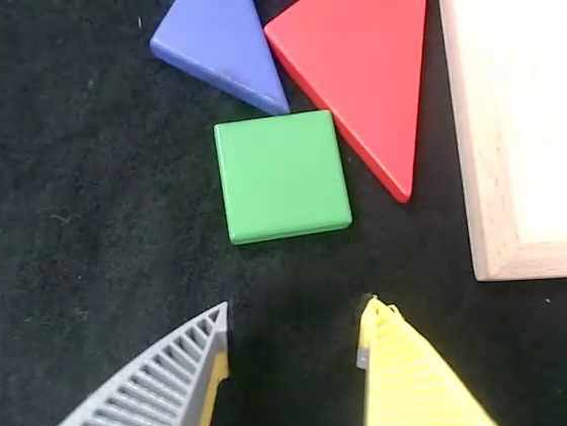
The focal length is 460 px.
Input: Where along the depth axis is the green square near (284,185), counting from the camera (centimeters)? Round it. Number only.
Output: 13
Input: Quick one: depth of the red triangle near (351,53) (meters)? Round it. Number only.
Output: 0.14
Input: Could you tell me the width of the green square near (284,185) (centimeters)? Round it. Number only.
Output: 3
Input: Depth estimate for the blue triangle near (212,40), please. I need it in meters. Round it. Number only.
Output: 0.14
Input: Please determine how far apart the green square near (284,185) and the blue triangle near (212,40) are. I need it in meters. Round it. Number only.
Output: 0.05
